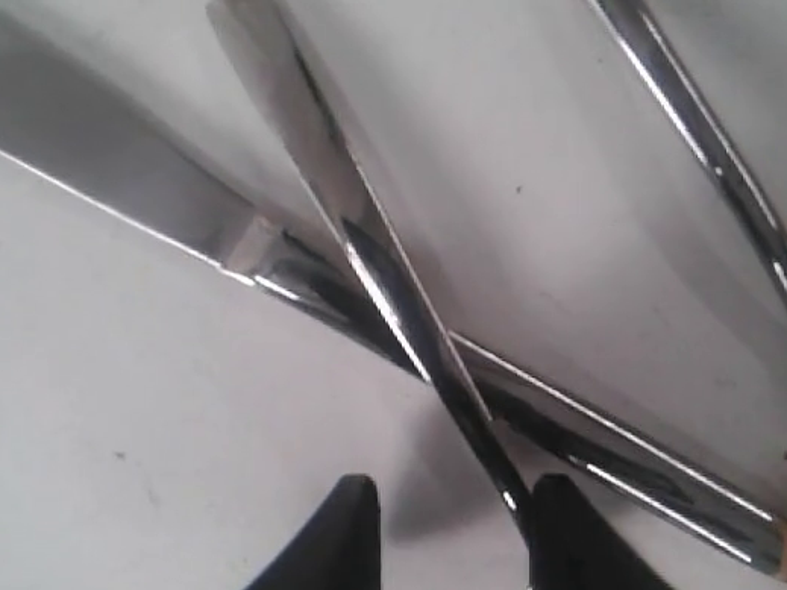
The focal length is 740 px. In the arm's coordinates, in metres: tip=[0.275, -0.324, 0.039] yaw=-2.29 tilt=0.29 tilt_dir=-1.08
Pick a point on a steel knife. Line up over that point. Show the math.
Steel knife: at (100, 152)
Going straight down, the gripper lands at: (449, 511)
Error right in the image ≈ -0.056 m
Error up in the image ≈ 0.059 m
Image right, in the arm's axes = (cos(yaw), sin(yaw)) = (cos(-2.29), sin(-2.29)) = (-0.659, -0.752)
Image up, in the arm's axes = (-sin(yaw), cos(yaw)) = (0.752, -0.659)
Move = error right × image right + error up × image up = -0.056 × (-0.659, -0.752) + 0.059 × (0.752, -0.659) = (0.081, 0.003) m
Target = tip + move = (0.275, -0.324) + (0.081, 0.003) = (0.356, -0.321) m
Distance to move = √(0.081² + 0.003²) = 0.081 m
Lined up already (within 0.02 m)? 0.081 ≥ 0.02, so no
